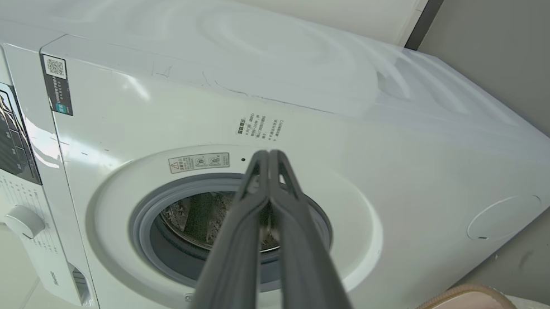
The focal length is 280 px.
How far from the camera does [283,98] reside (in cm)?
30.3

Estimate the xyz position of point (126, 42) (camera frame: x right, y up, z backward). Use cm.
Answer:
(-17.1, 12.9, -30.5)

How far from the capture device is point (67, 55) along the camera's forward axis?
25.5 centimetres

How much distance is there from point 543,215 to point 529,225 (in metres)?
0.028

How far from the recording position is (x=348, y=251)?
1.677 ft

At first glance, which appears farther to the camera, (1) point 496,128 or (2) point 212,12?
(2) point 212,12

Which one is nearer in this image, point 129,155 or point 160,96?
point 160,96

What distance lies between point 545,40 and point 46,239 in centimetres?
95.8

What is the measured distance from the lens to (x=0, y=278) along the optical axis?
36.23 inches

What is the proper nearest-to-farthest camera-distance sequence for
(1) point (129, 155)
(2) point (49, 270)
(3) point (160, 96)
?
(3) point (160, 96), (1) point (129, 155), (2) point (49, 270)

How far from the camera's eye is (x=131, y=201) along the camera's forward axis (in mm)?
408

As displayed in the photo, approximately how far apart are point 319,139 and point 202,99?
0.140 metres

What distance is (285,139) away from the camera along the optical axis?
0.321 metres

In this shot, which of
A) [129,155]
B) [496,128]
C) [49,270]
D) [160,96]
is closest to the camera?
[160,96]

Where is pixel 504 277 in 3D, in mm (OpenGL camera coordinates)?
(413, -222, -501)

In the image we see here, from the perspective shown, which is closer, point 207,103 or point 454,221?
point 207,103

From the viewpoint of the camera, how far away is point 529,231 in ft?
1.552

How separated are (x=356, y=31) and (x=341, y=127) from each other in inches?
25.87

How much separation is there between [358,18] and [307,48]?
17.34 inches

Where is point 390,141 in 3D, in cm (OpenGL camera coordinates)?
(13.8, 1.6, -33.2)

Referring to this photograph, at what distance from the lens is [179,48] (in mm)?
335

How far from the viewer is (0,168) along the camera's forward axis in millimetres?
357

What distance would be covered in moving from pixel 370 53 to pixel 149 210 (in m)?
0.547
